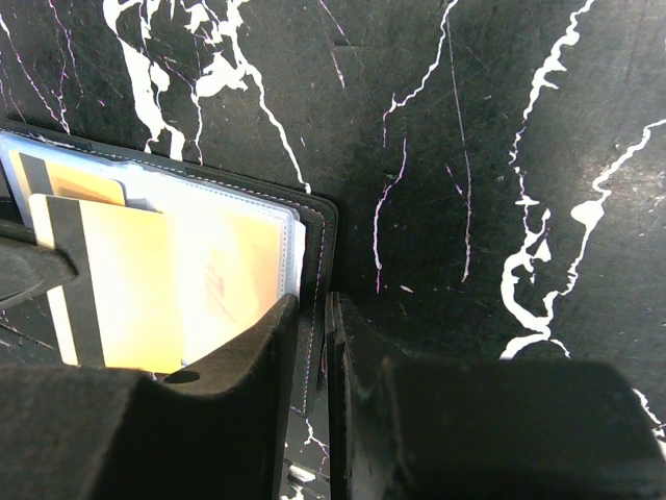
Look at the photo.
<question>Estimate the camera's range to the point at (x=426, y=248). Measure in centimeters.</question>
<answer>12.8 centimeters</answer>
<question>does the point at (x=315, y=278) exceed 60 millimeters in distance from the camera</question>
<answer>yes</answer>
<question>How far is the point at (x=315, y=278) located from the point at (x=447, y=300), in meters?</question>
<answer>0.046 meters</answer>
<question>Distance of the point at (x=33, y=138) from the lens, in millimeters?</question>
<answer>168 millimeters</answer>
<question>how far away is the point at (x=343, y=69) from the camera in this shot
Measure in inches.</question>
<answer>4.4 inches</answer>
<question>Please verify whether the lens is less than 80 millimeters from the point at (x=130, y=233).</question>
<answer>no</answer>
